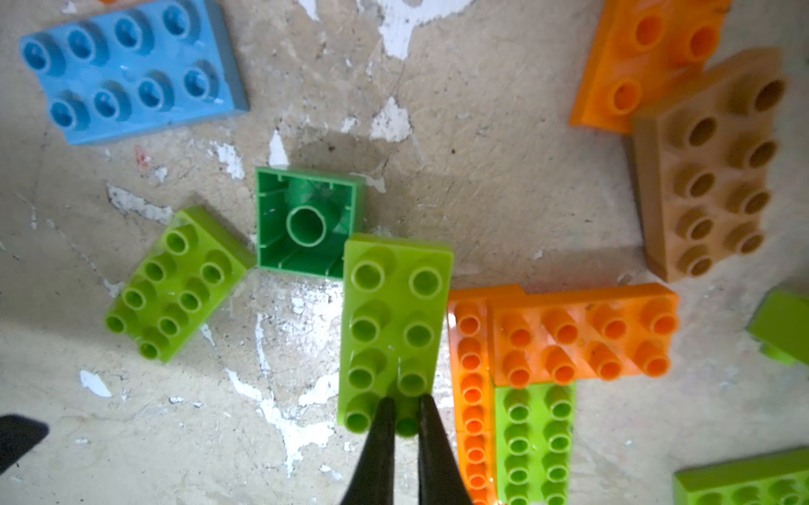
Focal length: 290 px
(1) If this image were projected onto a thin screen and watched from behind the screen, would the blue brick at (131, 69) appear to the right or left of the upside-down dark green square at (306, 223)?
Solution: right
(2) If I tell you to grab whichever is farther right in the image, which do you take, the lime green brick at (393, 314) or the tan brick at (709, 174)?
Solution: the tan brick
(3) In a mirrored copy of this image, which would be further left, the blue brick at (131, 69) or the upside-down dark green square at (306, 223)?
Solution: the upside-down dark green square
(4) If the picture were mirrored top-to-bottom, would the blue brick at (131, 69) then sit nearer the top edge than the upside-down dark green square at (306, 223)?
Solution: no
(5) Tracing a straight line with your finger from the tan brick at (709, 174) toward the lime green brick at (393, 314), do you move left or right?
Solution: left
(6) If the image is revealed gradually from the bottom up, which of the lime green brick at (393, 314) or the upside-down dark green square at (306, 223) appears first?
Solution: the lime green brick
